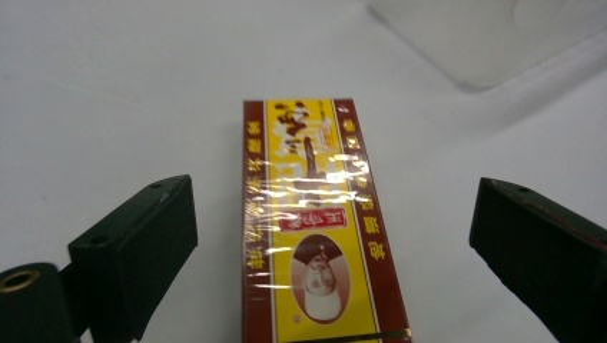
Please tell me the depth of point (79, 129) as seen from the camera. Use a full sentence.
In camera coordinates, point (79, 129) has a depth of 17.7 cm.
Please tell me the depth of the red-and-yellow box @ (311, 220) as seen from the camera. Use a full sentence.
In camera coordinates, the red-and-yellow box @ (311, 220) has a depth of 12.5 cm.
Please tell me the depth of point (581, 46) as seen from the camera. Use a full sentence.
In camera coordinates, point (581, 46) has a depth of 25.6 cm.
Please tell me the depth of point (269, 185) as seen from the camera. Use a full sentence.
In camera coordinates, point (269, 185) has a depth of 13.4 cm.
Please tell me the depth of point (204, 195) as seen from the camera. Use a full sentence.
In camera coordinates, point (204, 195) has a depth of 16.0 cm.
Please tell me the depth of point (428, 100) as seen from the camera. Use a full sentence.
In camera coordinates, point (428, 100) has a depth of 20.8 cm.
